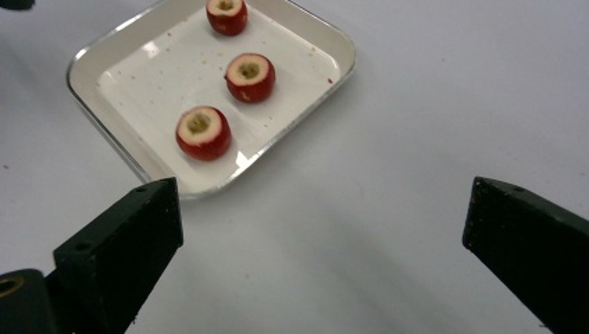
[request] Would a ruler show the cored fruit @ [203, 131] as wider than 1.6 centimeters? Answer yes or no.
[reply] yes
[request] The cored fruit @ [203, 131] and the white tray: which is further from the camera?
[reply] the white tray
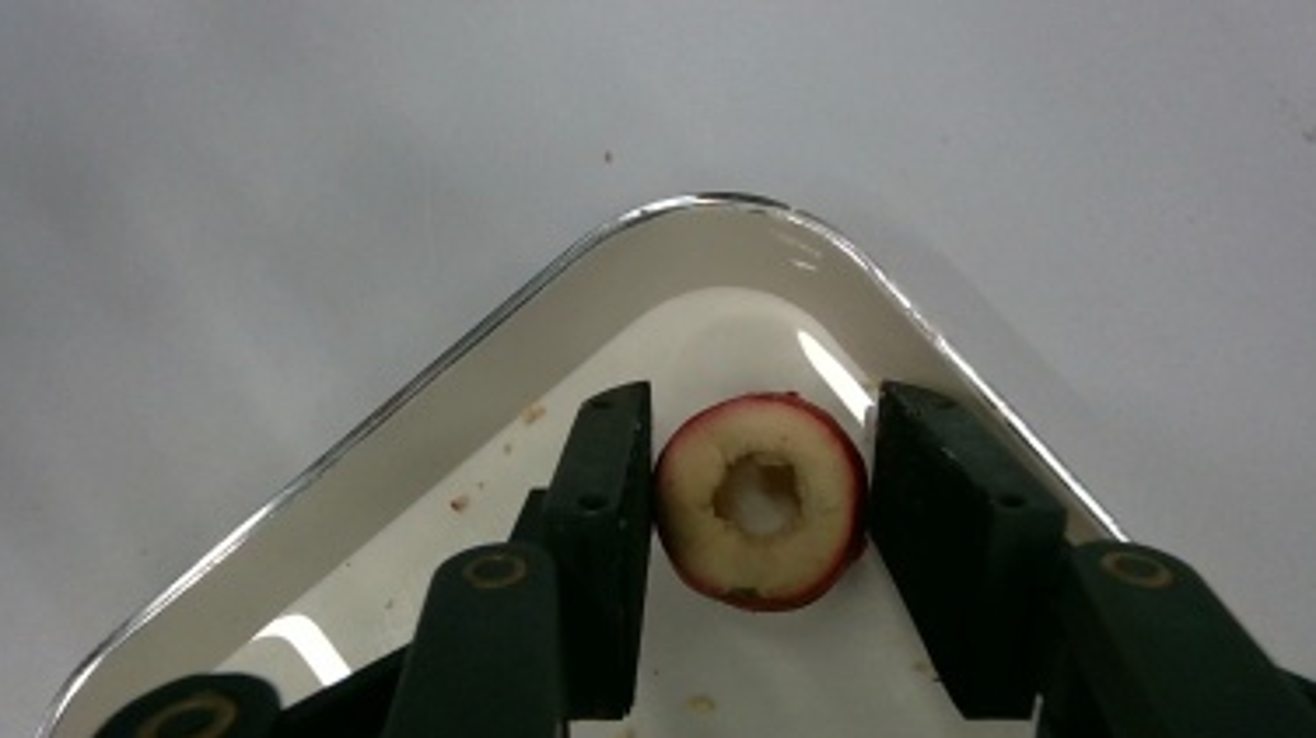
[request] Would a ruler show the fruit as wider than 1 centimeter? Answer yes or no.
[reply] yes
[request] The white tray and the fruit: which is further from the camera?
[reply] the white tray
